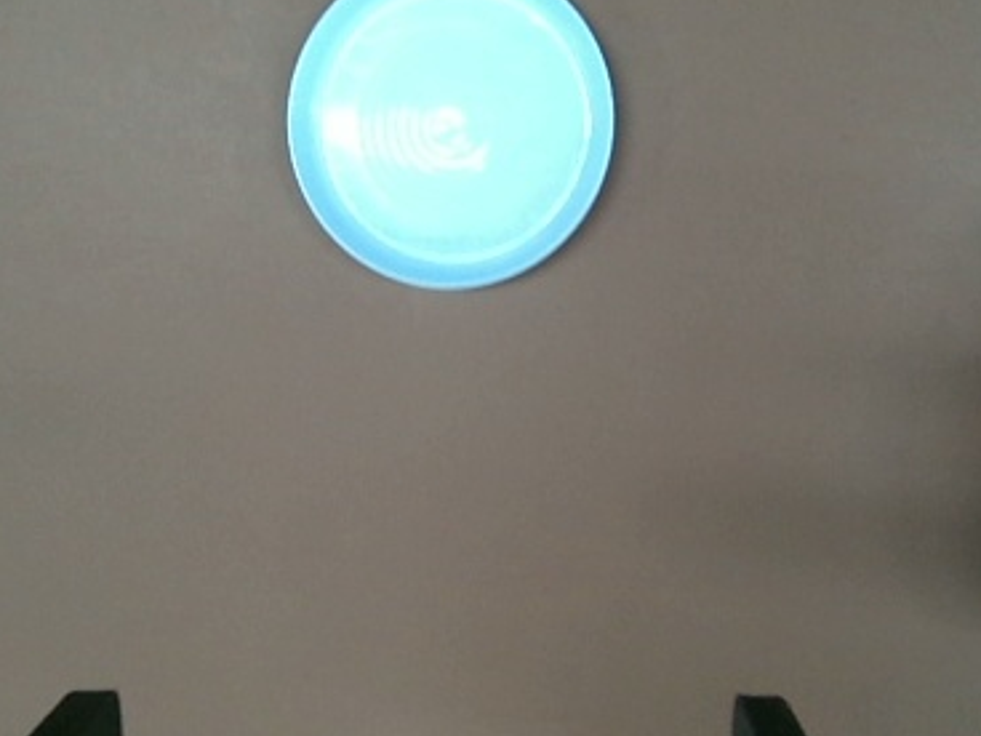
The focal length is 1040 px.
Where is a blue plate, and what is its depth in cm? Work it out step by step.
Location: (449, 100)
Edges: (289, 120), (611, 120)
Size in pixels = 611 - 289 = 322 px
Real size: about 18.3 cm
Depth = focal length * real size / size in pixels = 1040 * 18.3 / 322 = 59.1 cm
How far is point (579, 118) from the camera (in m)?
0.576
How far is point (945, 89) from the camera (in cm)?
56.2
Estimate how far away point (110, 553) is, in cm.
65.6
